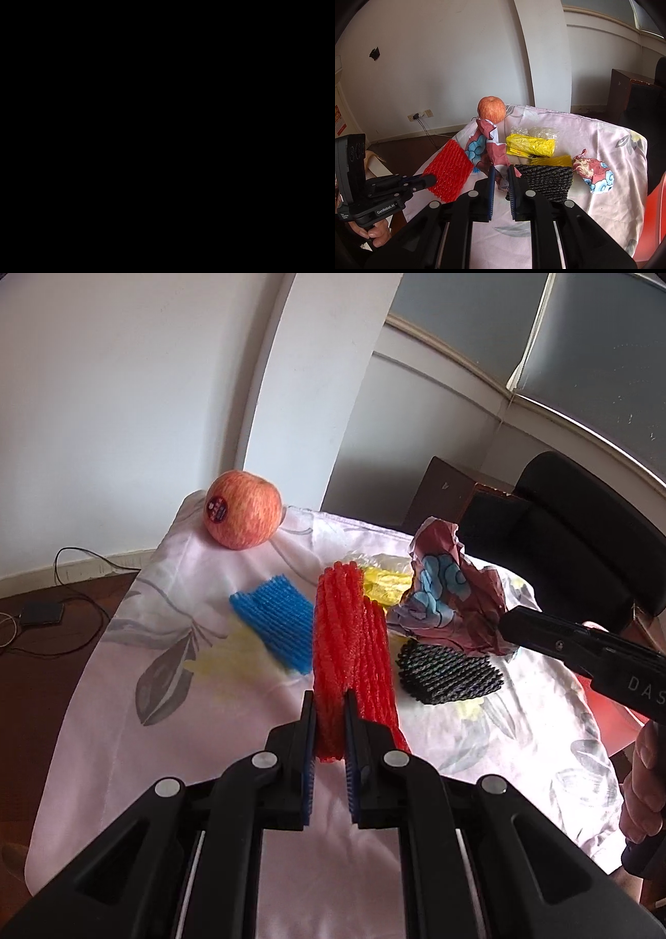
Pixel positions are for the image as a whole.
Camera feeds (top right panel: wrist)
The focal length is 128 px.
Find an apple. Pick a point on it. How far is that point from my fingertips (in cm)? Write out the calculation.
Where the fingertips would meet: at (502, 171), depth ≈ 12.9 cm
Apple: at (491, 112), depth ≈ 33.1 cm
Forward = object depth - fingertip depth = 33.1 - 12.9 = 20.2 cm
Right of the fingertips ≈ -2.5 cm
Down from the fingertips ≈ -10.1 cm
Distance = √(forward² + right² + down²) = √(20.2² + (-2.5)² + (-10.1)²) = 22.7 cm
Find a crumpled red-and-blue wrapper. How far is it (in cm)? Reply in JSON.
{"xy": [488, 149], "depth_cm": 13.5}
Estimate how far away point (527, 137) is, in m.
0.235
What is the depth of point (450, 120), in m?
1.199
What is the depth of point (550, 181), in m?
0.168
